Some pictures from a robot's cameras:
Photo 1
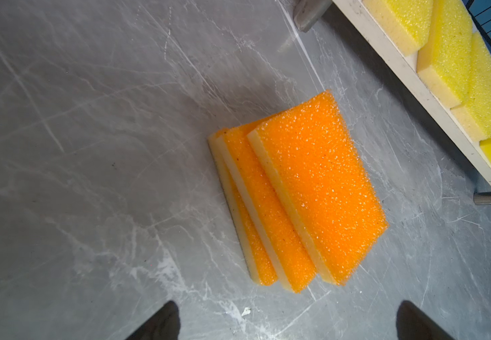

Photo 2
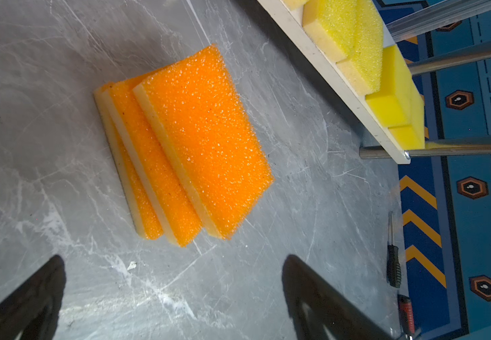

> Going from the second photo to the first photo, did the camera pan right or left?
left
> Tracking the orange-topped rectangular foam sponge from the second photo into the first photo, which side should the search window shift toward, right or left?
right
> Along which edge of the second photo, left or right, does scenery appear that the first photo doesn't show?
right
